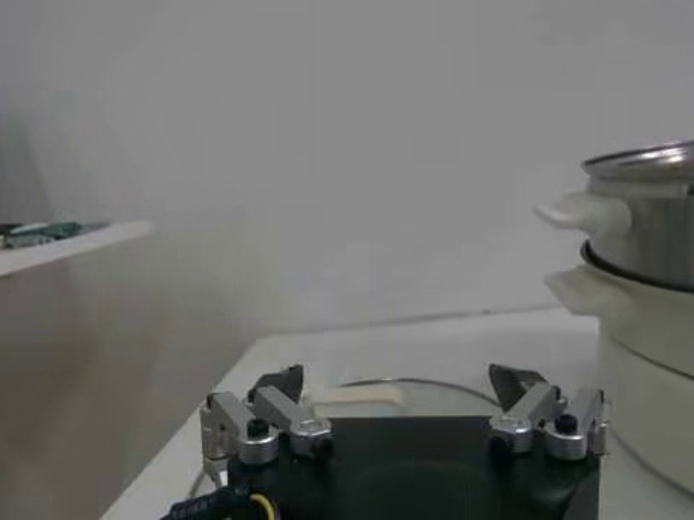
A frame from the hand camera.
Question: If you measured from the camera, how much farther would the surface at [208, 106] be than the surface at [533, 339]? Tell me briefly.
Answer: I'd say 11.1cm.

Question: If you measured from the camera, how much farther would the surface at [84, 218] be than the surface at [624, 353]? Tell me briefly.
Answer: I'd say 43.0cm.

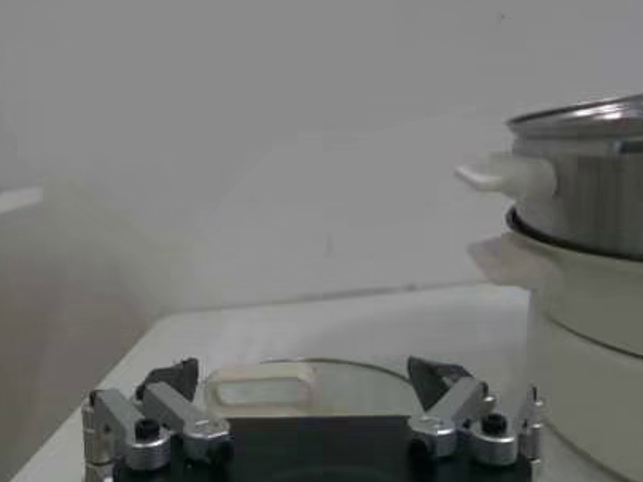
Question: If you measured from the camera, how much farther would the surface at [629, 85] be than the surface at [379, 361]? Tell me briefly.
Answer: I'd say 11.3cm.

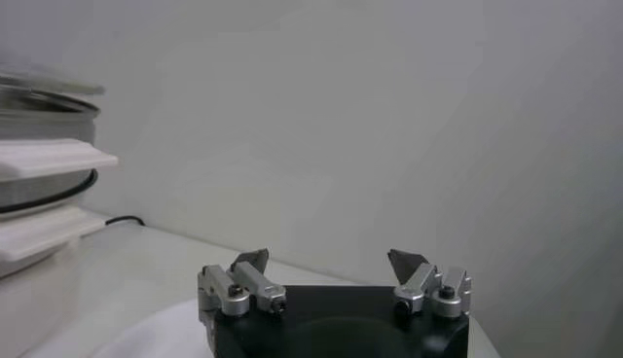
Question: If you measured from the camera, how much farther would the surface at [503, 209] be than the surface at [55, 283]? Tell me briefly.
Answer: I'd say 19.9cm.

